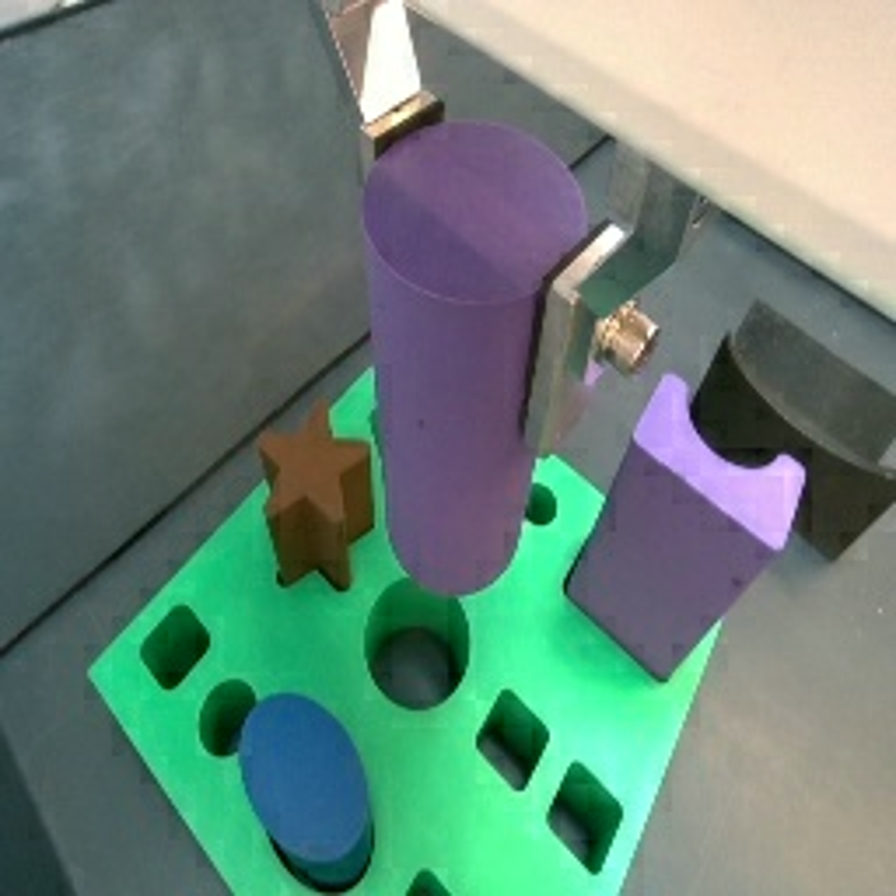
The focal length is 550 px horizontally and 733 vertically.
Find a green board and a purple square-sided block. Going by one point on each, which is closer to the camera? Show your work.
Green board: pixel (582, 740), depth ≈ 25.5 cm
Purple square-sided block: pixel (684, 533), depth ≈ 21.4 cm
Compare the depths: 21.4 < 25.5
Closer: purple square-sided block
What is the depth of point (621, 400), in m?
0.42
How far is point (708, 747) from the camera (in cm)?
30.7
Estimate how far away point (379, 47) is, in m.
0.12
